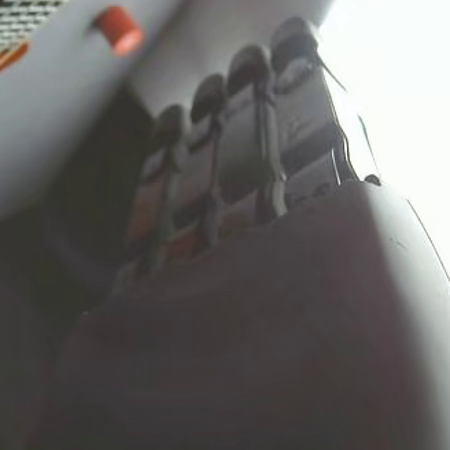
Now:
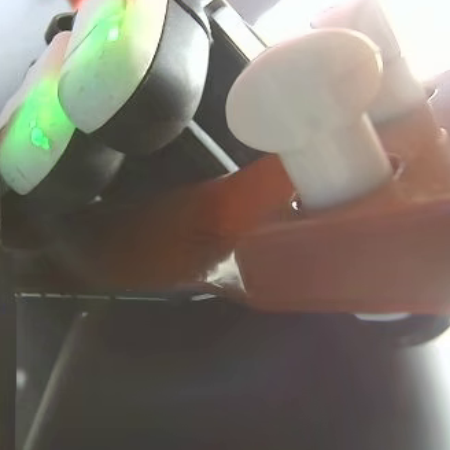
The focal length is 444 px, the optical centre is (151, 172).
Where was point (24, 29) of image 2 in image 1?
[60, 71]
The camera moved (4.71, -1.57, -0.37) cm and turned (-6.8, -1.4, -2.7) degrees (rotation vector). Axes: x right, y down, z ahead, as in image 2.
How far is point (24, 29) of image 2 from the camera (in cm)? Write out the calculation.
In image 1: (60, 71)
Lens distortion: small
With the camera's turn undone = (60, 71) rotated by (6.8, 1.4, 2.7) degrees = (74, 10)
Parallax in x = 74 − 24 = 50 px
Pixels from centre = 74 − 151 = -77 px
Depth = (focal length × move right − pixels from centre × move ahead) / parallax = (444 × 4.71 − (-77) × (-0.37)) / 50 = (2091.24 − 28.49) / 50 = 2062.75 / 50 = 41.3 cm
